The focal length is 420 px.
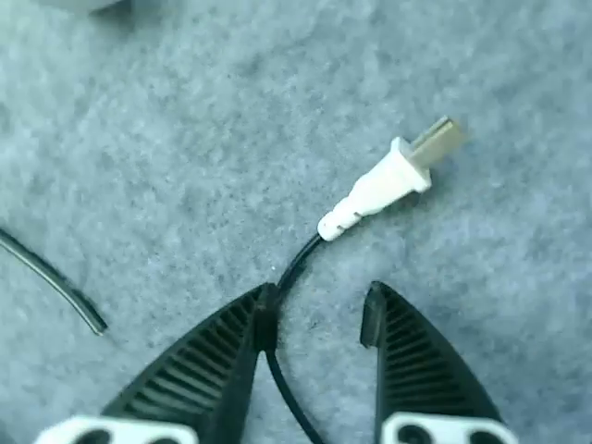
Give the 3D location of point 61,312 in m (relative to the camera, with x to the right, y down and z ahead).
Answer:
(-0.108, 0.040, 0.185)

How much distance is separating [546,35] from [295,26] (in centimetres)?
7.0

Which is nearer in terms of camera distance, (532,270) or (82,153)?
(532,270)

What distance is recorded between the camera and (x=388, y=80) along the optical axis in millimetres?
124

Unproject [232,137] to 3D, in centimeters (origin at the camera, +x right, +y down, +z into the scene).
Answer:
(-2.5, -2.9, 14.1)

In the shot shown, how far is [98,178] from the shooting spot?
159 mm

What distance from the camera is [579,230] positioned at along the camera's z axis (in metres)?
0.126

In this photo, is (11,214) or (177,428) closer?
(177,428)

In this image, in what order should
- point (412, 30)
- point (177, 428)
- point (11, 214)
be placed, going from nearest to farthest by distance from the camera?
point (177, 428) < point (412, 30) < point (11, 214)

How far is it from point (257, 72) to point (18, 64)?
3.65 inches

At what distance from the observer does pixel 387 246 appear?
141 mm

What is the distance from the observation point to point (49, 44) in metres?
0.147

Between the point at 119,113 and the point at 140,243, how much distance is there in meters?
0.049

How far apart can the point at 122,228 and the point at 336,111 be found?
0.312ft

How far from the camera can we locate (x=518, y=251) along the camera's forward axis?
0.132 meters

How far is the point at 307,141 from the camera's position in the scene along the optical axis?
5.34 inches

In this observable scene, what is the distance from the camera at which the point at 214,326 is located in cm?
10.7

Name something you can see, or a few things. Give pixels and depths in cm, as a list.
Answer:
- carpet (140, 139): 15.0 cm
- white plug (384, 185): 12.3 cm
